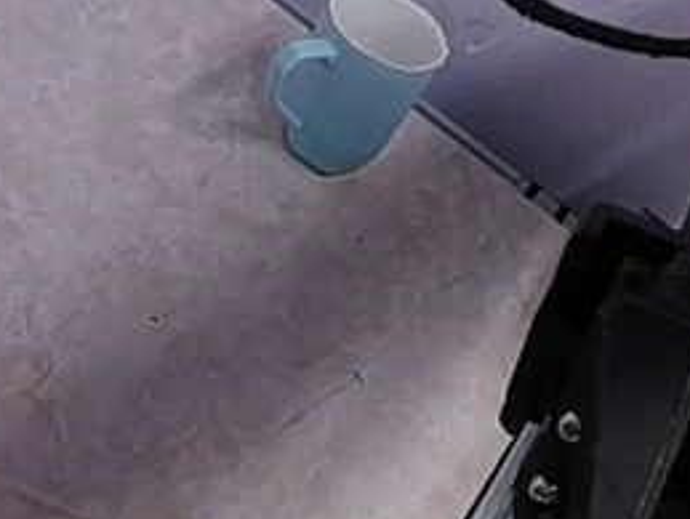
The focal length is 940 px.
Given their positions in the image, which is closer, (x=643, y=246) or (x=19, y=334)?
(x=643, y=246)

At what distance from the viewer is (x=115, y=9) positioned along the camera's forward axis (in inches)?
25.79

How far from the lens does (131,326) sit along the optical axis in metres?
0.503

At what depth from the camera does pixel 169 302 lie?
52.2 cm

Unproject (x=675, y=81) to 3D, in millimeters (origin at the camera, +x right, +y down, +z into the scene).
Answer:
(255, -135, 686)

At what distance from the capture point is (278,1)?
2.636ft

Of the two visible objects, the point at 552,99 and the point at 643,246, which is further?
the point at 552,99

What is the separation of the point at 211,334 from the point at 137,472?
98mm

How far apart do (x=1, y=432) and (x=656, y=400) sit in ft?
1.173

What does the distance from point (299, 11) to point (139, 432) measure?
1.521ft

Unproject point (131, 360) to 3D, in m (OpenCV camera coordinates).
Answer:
(-0.112, 0.055, 0.489)

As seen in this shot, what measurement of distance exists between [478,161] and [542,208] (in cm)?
6.1

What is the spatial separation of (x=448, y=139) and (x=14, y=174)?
337mm

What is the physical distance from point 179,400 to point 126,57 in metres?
0.264

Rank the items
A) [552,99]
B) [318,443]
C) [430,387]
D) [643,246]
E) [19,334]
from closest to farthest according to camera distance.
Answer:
[643,246] → [19,334] → [318,443] → [430,387] → [552,99]

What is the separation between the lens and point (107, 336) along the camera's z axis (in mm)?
491

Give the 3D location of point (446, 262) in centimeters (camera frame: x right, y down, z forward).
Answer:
(6.8, 0.2, 63.0)

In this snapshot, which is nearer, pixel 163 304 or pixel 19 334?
pixel 19 334

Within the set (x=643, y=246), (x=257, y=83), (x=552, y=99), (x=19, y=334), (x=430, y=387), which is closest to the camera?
(x=643, y=246)

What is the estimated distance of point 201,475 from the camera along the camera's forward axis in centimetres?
46.5

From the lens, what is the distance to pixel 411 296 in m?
0.599

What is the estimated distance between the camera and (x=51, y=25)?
0.619m

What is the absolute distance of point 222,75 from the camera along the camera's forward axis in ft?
2.162
